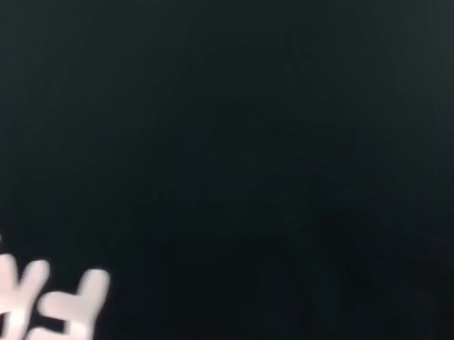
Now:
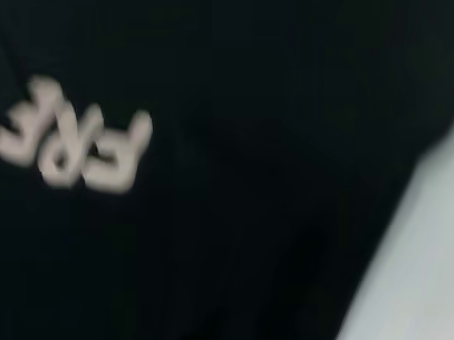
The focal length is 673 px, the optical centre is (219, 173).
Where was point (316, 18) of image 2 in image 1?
[285, 159]
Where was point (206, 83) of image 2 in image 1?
[167, 233]
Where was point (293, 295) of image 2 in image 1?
out of view
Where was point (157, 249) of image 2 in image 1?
out of view
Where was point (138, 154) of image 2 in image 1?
[92, 320]
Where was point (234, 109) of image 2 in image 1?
[201, 266]
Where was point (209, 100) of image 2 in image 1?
[171, 254]
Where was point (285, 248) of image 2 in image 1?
out of view
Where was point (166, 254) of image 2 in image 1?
out of view
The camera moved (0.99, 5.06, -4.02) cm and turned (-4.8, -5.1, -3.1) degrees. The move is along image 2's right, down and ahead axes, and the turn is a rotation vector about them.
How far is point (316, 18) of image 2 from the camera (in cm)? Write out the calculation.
In image 1: (285, 159)
Lens distortion: small
Without the rotation = (285, 159) rotated by (4.8, 5.1, 3.1) degrees = (349, 107)
Shift in y = 107 - 18 = 89 px
Pixels from centre = 107 - 173 = -66 px
Depth = (focal length * move down - pixels from centre * move ahead) / shift = (673 * 5.06 - (-66) * (-4.02)) / 89 = (3405.38 - 265.32) / 89 = 3140.06 / 89 = 35.3 cm
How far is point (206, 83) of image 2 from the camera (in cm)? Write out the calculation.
In image 1: (167, 233)
Lens distortion: small
Without the rotation = (167, 233) rotated by (4.8, 5.1, 3.1) degrees = (225, 175)
Shift in y = 175 - 83 = 92 px
Pixels from centre = 175 - 173 = 2 px
Depth = (focal length * move down - pixels from centre * move ahead) / shift = (673 * 5.06 - 2 * (-4.02)) / 92 = (3405.38 - (-8.04)) / 92 = 3413.42 / 92 = 37.1 cm
